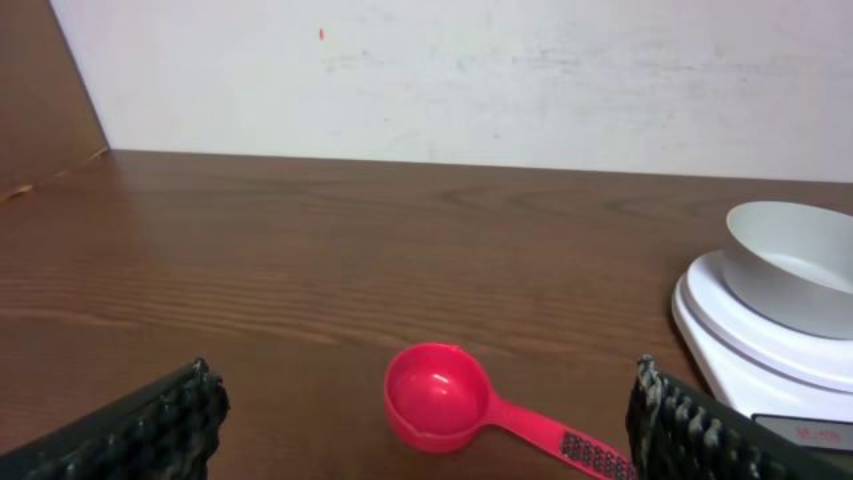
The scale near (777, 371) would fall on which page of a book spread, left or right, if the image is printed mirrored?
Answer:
left
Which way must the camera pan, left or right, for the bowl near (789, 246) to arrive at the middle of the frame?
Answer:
right
